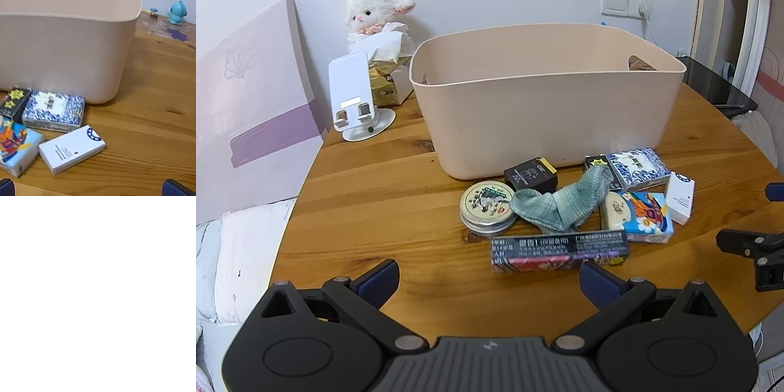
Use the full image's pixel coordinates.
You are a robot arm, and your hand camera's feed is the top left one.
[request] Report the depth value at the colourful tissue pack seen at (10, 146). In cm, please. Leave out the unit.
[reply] 21
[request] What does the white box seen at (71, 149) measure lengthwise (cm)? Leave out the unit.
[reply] 6
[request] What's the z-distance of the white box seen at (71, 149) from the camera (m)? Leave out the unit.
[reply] 0.22
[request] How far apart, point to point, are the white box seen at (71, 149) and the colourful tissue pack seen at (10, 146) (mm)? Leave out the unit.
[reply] 60
